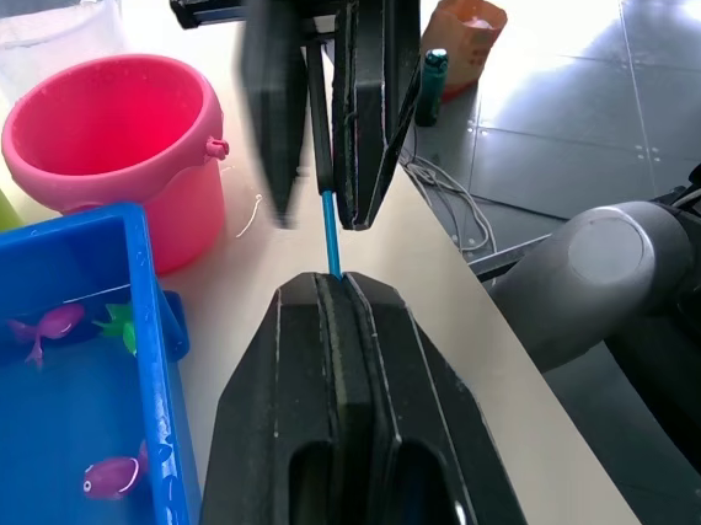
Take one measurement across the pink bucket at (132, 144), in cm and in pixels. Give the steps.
Real size ≈ 12.1 cm
Opposite edges: (35, 87), (223, 198)
Size in the image = √((223 − 35)² + (198 − 87)²) = 218 px
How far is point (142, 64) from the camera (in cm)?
28.8
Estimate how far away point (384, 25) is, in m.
0.117
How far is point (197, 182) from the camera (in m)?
0.257
